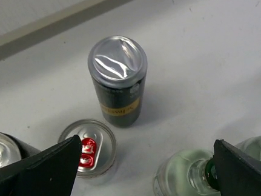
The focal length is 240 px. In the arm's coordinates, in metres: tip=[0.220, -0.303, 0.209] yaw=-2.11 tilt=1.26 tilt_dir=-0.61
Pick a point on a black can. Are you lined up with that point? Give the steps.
Black can: at (117, 80)
Going straight down, the gripper lands at: (123, 178)
Error right in the image: about -0.020 m
Error up in the image: about 0.069 m
Image right, in the arm's axes = (cos(yaw), sin(yaw)) = (cos(-2.11), sin(-2.11)) = (-0.513, -0.858)
Image up, in the arm's axes = (-sin(yaw), cos(yaw)) = (0.858, -0.513)
Move = error right * image right + error up * image up = -0.020 * (-0.513, -0.858) + 0.069 * (0.858, -0.513) = (0.069, -0.018) m
Goal = tip + move = (0.220, -0.303) + (0.069, -0.018) = (0.289, -0.321) m
Length of the move = sqrt(0.069^2 + (-0.018)^2) = 0.071 m
Lined up (within 0.02 m)? 0.071 >= 0.02, so no
